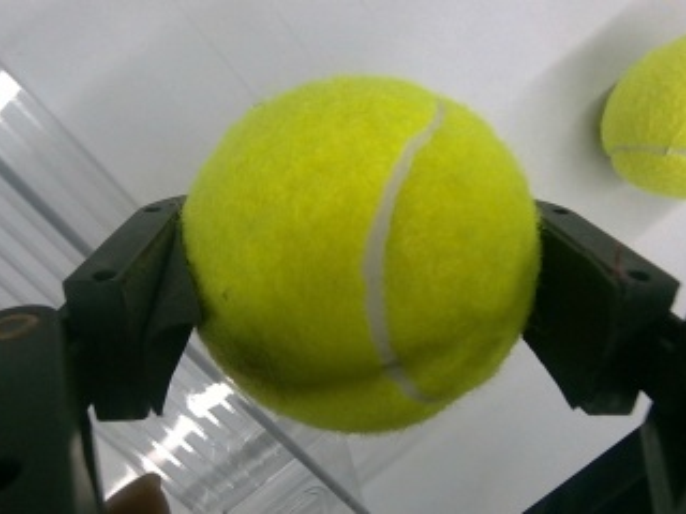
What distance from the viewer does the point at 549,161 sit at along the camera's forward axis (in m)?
0.226

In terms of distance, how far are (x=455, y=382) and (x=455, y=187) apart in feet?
0.116

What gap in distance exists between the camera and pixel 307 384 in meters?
0.084

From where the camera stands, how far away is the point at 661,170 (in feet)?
0.608

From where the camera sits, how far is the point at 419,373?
83mm

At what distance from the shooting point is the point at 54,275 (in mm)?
201

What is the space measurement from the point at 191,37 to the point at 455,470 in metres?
0.255

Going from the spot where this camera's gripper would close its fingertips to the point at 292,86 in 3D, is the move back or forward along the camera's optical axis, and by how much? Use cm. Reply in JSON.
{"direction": "forward", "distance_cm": 9.2}

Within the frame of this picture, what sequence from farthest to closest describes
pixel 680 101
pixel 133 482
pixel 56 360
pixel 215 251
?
pixel 133 482 → pixel 680 101 → pixel 215 251 → pixel 56 360

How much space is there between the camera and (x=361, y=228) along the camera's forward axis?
0.249ft

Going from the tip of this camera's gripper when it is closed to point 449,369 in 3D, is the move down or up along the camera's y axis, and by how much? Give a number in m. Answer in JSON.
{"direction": "down", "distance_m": 0.025}

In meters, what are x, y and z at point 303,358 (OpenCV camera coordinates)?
(-0.007, 0.018, 0.082)

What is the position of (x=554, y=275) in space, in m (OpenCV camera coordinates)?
(0.042, 0.004, 0.094)

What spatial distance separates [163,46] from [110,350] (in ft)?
0.512

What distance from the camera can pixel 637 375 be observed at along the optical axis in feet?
0.270

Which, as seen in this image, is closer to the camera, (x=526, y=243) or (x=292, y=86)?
(x=526, y=243)

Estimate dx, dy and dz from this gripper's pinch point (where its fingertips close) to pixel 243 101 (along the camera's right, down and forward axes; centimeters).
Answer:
(-4.4, -6.2, 9.0)

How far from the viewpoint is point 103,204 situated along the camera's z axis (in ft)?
0.649

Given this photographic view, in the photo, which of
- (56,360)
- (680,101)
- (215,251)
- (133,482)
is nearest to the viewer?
(56,360)

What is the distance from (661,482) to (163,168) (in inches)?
7.61

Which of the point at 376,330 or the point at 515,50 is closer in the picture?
the point at 376,330

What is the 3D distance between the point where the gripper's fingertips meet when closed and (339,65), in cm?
12.1

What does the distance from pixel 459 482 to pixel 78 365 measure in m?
0.245

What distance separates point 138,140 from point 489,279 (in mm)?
168

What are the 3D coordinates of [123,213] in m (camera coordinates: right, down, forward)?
(-0.096, -0.019, 0.200)

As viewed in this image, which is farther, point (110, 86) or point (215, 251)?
point (110, 86)

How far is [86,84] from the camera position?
0.611 feet
